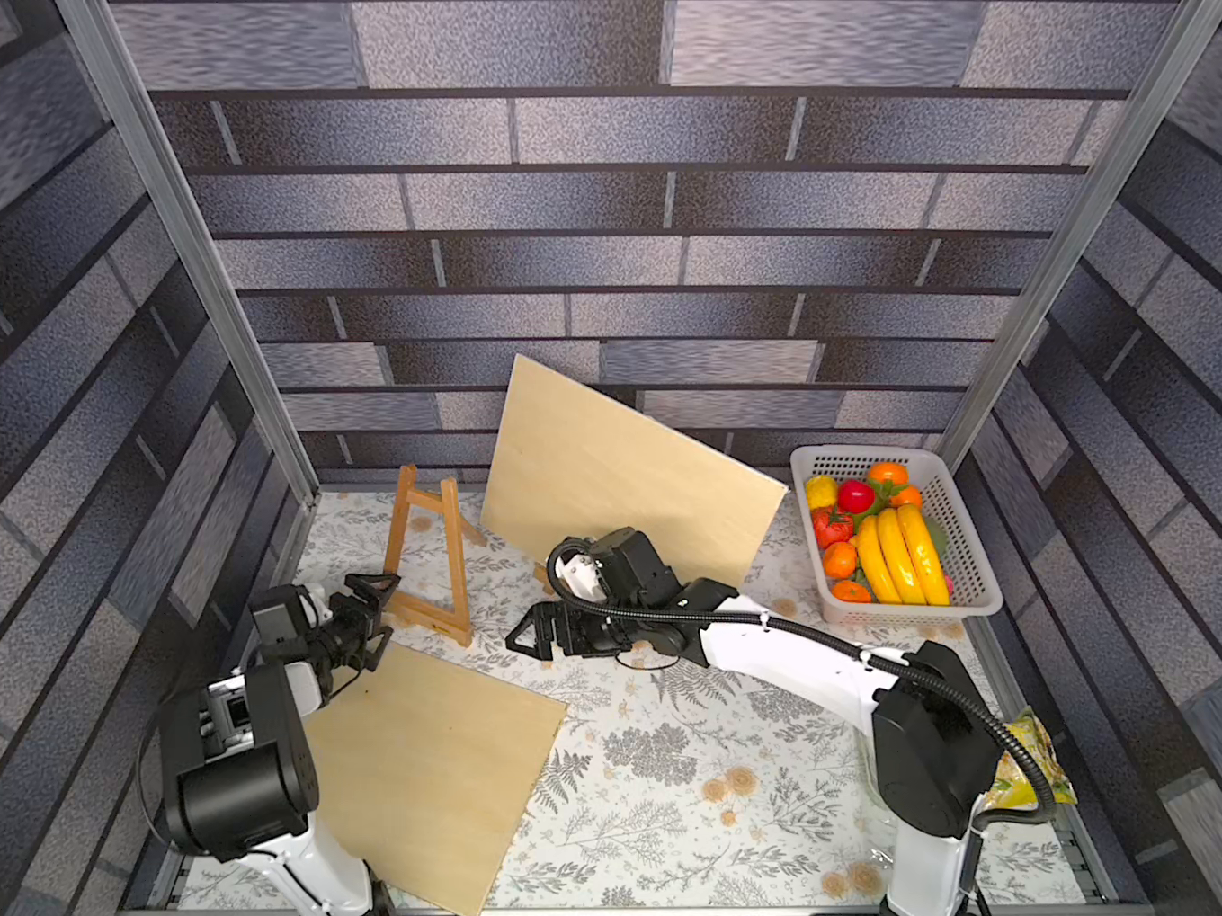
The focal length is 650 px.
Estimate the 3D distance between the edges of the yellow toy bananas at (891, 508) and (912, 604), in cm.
15.5
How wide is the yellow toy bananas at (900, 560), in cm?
10.5
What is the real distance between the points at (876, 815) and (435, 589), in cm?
73.3
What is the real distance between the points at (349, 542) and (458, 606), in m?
0.308
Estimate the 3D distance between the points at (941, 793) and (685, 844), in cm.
43.3
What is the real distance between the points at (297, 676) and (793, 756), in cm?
65.3
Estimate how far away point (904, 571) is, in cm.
100.2
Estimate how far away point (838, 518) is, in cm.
109.9
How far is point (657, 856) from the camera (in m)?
0.827
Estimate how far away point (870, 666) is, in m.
0.523
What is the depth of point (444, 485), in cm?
89.0
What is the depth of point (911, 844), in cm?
58.3
